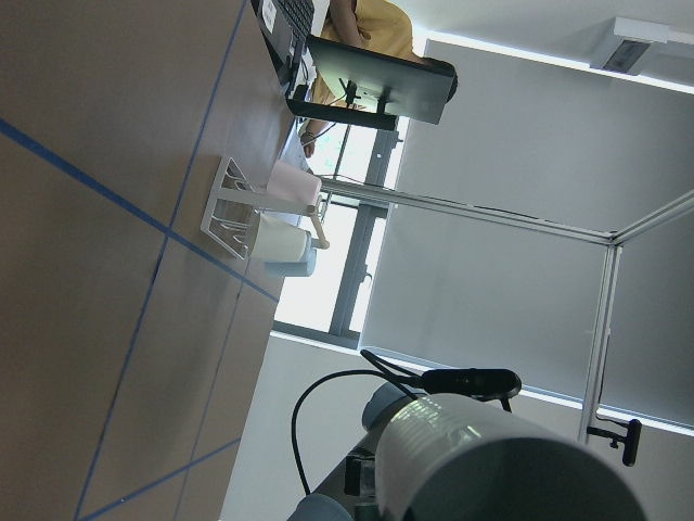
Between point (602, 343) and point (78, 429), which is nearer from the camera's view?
point (78, 429)

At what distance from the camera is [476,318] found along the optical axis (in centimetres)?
259.4

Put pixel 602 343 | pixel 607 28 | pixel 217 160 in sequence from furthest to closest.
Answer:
pixel 607 28
pixel 602 343
pixel 217 160

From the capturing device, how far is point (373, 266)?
2.857m

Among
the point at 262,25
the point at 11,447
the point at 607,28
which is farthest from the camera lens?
the point at 607,28

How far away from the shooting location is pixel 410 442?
18.0cm

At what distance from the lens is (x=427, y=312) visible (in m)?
2.624

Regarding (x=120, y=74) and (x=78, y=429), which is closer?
(x=120, y=74)

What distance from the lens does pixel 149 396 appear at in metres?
0.763

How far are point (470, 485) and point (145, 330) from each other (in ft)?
1.915

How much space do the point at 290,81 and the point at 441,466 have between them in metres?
1.274

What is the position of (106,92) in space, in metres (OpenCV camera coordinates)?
(-0.243, -0.172, 0.508)

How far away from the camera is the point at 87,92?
479mm

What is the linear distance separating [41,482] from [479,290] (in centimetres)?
231.3

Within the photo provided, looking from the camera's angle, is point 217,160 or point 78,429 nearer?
point 78,429

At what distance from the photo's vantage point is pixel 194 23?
25.47 inches

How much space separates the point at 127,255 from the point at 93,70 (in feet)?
0.727

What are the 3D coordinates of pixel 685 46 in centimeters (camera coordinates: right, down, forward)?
(155.4, -99.8, 229.9)

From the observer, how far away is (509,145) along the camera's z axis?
2.797 meters

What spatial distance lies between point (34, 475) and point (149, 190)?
1.117 ft

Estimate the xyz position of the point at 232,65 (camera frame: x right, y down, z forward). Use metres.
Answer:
(-0.181, -0.311, 0.793)

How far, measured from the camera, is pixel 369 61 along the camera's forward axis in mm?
1058

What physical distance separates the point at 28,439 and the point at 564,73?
3057mm
